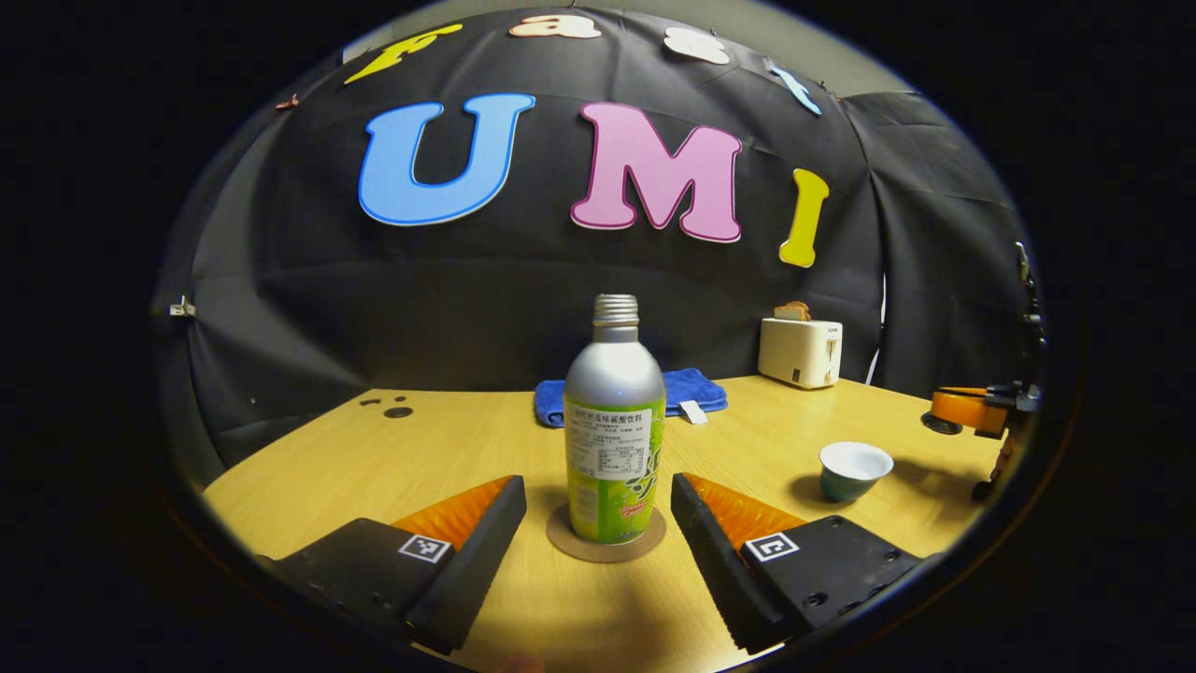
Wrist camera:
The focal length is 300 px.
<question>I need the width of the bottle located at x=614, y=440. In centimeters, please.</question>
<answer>5.6</answer>
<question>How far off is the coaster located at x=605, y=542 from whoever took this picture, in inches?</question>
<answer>6.4</answer>
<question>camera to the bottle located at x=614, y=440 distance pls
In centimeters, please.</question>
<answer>15.1</answer>
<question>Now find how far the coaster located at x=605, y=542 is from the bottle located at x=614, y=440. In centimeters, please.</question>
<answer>10.1</answer>
